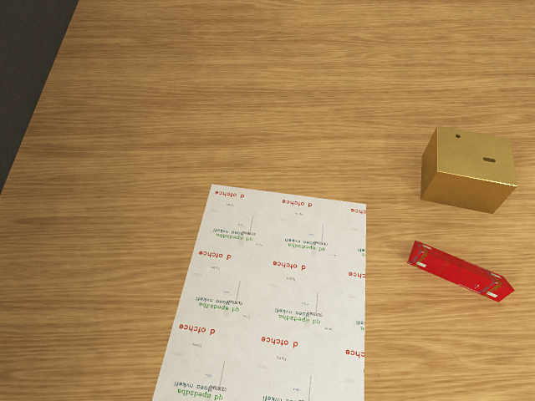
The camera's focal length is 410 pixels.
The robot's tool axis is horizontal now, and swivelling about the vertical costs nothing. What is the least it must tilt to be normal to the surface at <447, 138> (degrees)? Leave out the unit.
90
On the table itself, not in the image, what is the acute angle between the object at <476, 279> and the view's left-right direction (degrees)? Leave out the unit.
27
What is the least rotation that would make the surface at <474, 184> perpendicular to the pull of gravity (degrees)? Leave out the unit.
90
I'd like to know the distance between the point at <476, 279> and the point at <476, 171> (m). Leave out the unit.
0.13
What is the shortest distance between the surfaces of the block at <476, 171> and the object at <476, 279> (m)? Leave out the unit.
0.06
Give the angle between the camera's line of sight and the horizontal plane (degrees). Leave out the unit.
56
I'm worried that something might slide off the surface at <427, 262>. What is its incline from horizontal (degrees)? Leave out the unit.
90
